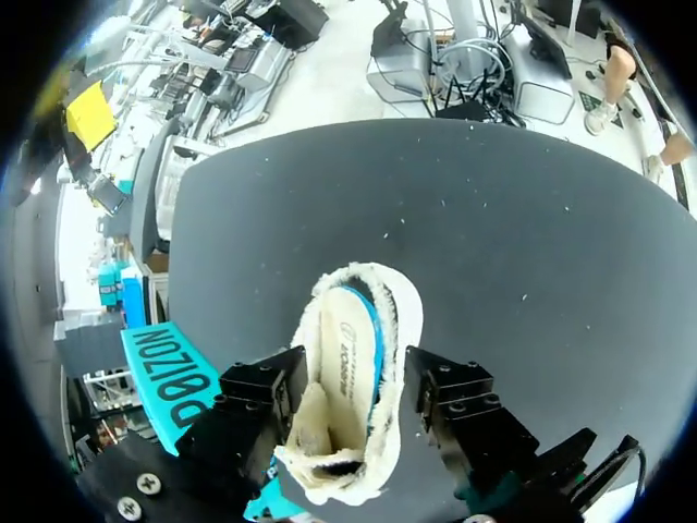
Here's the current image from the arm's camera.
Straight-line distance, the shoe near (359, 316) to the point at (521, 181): 15.2 cm.
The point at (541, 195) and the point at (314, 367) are 20.8 cm apart.
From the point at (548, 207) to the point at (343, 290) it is 16.0 cm.
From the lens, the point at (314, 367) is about 14.7 cm away.
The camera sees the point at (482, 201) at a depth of 14.6 cm.
